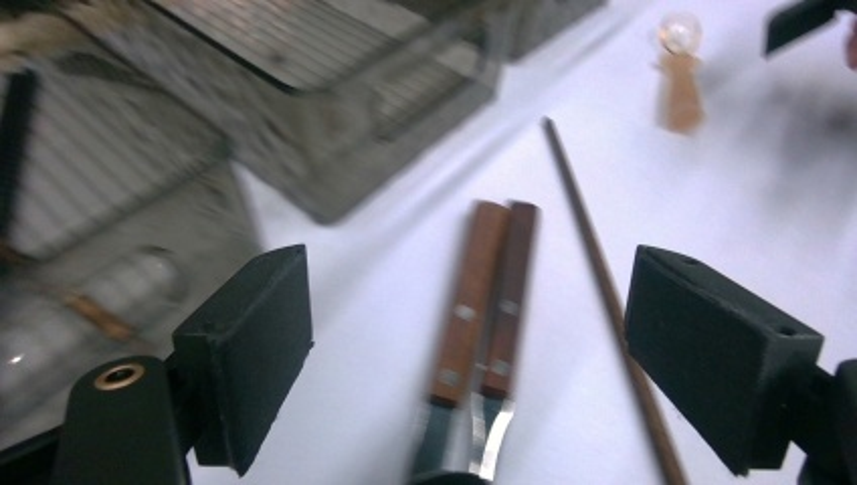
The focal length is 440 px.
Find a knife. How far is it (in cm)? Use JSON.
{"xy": [484, 245], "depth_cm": 19.8}
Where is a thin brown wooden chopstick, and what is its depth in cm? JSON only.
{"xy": [659, 435], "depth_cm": 16.6}
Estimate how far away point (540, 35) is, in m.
0.313
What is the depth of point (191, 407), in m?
0.065
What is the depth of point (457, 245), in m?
0.213
